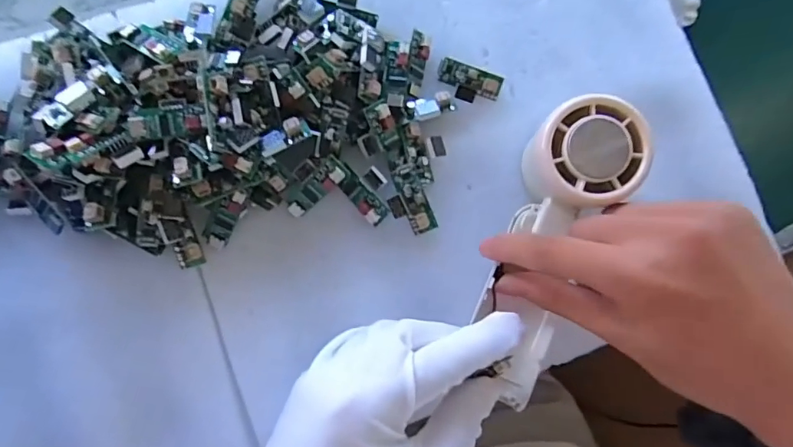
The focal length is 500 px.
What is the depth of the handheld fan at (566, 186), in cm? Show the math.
Opposite edges: (646, 121), (500, 398)
Actual size ≈ 16.4 cm
Apparent size = √((646 − 500)² + (398 − 121)²) = 313 px
Depth = focal length × actual size / apparent size = 500 × 16.4 / 313 = 26.2 cm
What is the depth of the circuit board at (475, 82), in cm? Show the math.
Opposite edges: (437, 70), (499, 93)
Actual size ≈ 3.9 cm
Apparent size = √((499 − 437)² + (93 − 70)²) = 66 px
Depth = focal length × actual size / apparent size = 500 × 3.9 / 66 = 29.5 cm
